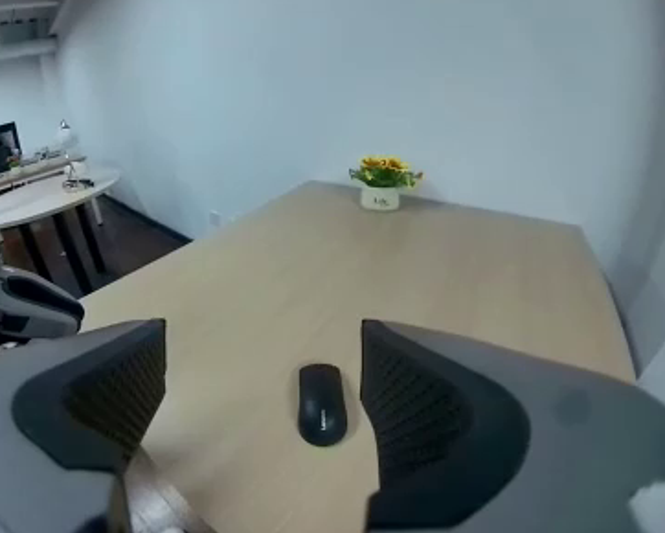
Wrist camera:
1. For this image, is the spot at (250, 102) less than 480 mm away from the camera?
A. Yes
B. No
B. No
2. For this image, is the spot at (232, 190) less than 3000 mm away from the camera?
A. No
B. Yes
B. Yes
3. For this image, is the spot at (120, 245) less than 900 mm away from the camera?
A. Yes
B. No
B. No
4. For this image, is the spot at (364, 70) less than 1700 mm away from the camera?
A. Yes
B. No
A. Yes
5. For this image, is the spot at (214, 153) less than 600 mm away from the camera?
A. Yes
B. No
B. No
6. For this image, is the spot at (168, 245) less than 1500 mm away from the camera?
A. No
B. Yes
A. No
